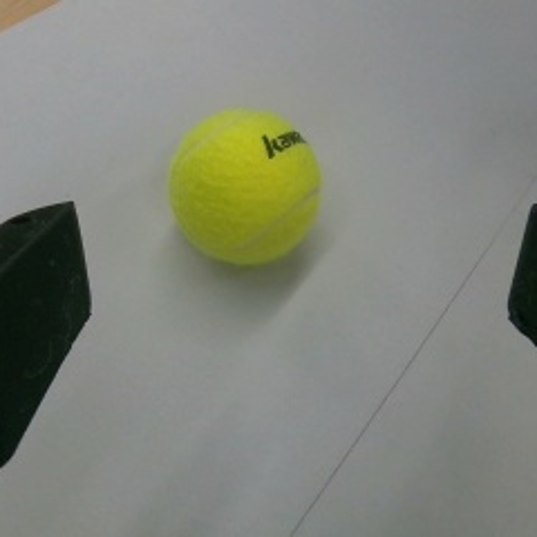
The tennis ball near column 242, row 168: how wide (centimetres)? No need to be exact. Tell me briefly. The real-world width of the tennis ball near column 242, row 168 is close to 6 centimetres.
